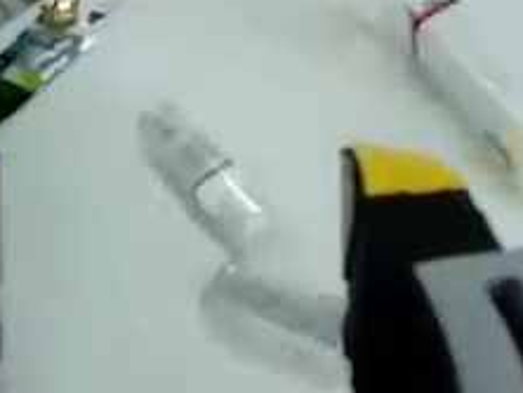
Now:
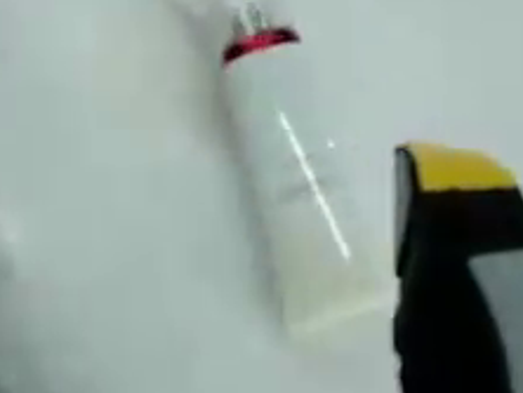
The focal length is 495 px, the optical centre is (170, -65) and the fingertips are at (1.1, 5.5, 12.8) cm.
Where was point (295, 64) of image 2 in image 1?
[460, 19]
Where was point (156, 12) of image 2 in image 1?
[335, 25]
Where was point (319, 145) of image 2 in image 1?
[491, 66]
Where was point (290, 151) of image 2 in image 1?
[472, 78]
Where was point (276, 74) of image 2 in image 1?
[450, 26]
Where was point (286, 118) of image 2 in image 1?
[463, 55]
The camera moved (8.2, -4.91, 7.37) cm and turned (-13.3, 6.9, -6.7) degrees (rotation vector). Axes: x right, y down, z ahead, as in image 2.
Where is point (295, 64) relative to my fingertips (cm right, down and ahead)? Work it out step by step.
Match in image 1: (460, 19)
Lens distortion: too large to triangulate
Depth by eye ≈ 20.0 cm
Right of the camera ≈ 5.3 cm
Down from the camera ≈ 5.5 cm
From the fingertips = (right, down, depth) - fingertips = (5.3, 5.5, 20.0) - (1.1, 5.5, 12.8) = (4.2, 0.0, 7.2) cm
Between the fingers? no
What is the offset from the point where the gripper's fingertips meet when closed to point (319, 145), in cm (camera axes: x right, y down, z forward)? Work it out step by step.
Match in image 1: (491, 66)
Lens distortion: too large to triangulate
Depth by eye ≈ 17.2 cm
Right of the camera ≈ 5.7 cm
Down from the camera ≈ 8.1 cm
From the fingertips = (right, down, depth) - fingertips = (5.7, 8.1, 17.2) - (1.1, 5.5, 12.8) = (4.6, 2.6, 4.4) cm
Between the fingers? no
